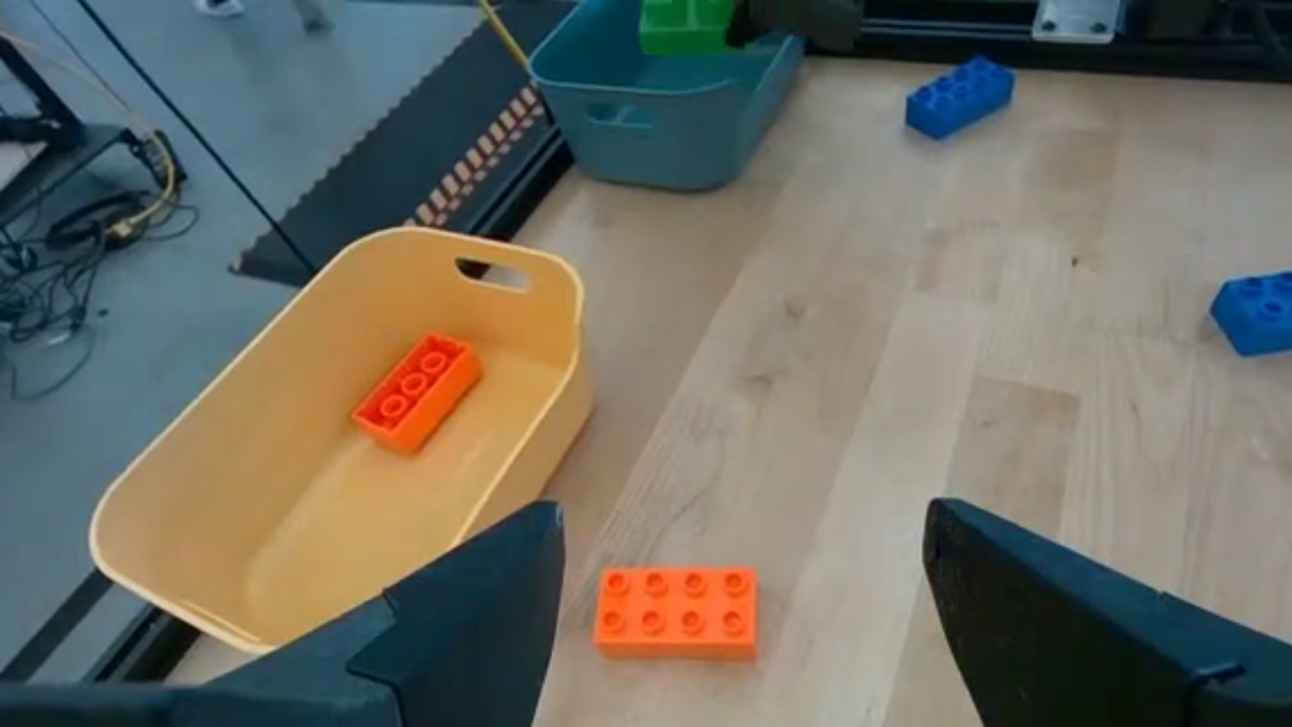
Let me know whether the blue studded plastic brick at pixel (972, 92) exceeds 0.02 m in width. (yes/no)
yes
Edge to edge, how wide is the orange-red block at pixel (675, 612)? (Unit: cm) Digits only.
3.4
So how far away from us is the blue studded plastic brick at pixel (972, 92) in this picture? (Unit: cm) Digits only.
46.7
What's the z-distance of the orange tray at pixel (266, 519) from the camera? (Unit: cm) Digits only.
35.6
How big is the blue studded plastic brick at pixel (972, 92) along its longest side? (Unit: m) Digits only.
0.071
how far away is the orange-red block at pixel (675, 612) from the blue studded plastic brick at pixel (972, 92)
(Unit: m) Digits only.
0.384
